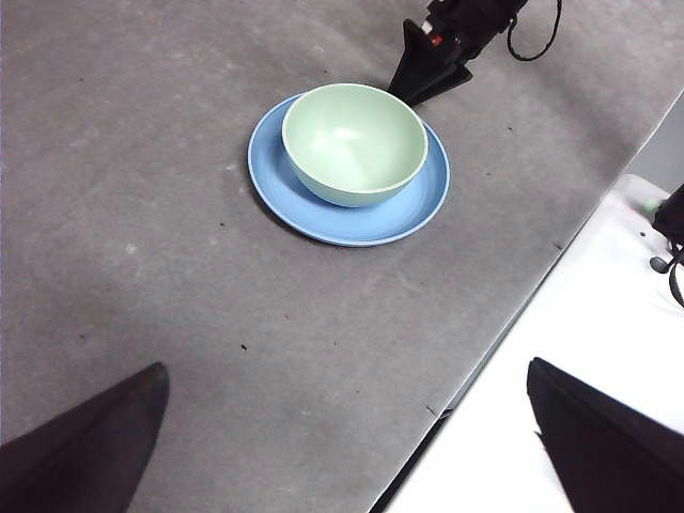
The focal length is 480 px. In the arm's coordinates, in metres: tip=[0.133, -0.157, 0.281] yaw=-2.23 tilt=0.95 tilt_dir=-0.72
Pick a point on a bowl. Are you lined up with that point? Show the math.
Bowl: pixel (352, 143)
Going straight down, the gripper lands at: (319, 510)
Gap right in the picture ≈ 0.023 m
Gap up in the picture ≈ 0.343 m
Picture right, in the arm's axes = (cos(yaw), sin(yaw)) = (cos(-2.23), sin(-2.23)) = (-0.612, -0.790)
Picture up, in the arm's axes = (-sin(yaw), cos(yaw)) = (0.790, -0.612)
Move = gap right × picture right + gap up × picture up = 0.023 × (-0.612, -0.790) + 0.343 × (0.790, -0.612) = (0.257, -0.228) m
Goal = tip + move = (0.133, -0.157) + (0.257, -0.228) = (0.390, -0.385) m
Length of the move = √(0.257² + (-0.228)²) = 0.344 m
Lined up (within 0.02 m)? 0.344 ≥ 0.02, so no
